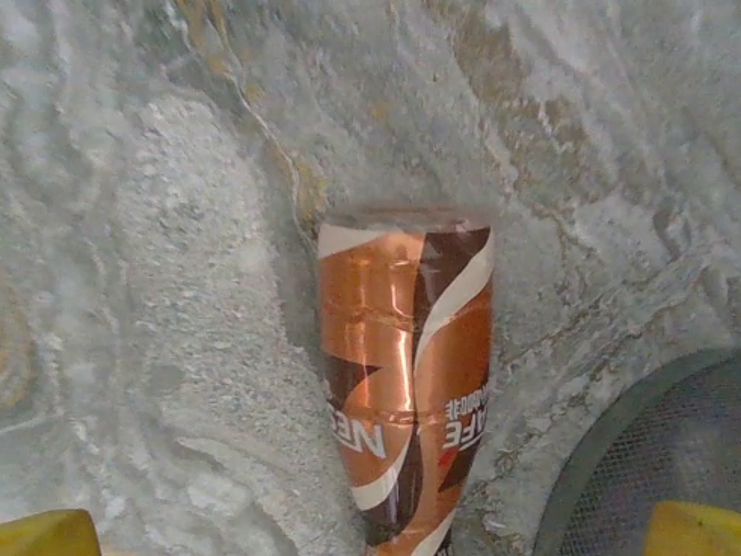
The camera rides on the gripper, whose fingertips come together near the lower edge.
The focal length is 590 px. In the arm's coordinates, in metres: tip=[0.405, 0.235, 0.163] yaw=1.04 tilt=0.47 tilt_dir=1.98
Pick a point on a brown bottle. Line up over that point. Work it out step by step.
Brown bottle: at (403, 432)
Going straight down, the gripper lands at: (267, 381)
Gap right in the picture ≈ 0.036 m
Gap up in the picture ≈ -0.010 m
Picture right, in the arm's axes = (cos(yaw), sin(yaw)) = (cos(1.04), sin(1.04)) = (0.506, 0.862)
Picture up, in the arm's axes = (-sin(yaw), cos(yaw)) = (-0.862, 0.506)
Move = gap right · picture right + gap up · picture up = 0.036 · (0.506, 0.862) + (-0.010) · (-0.862, 0.506) = (0.027, 0.026) m
Goal = tip + move = (0.405, 0.235) + (0.027, 0.026) = (0.432, 0.261) m
Distance to move = √(0.027² + 0.026²) = 0.037 m
Lined up to begin with (within 0.02 m)? 0.037 ≥ 0.02, so no
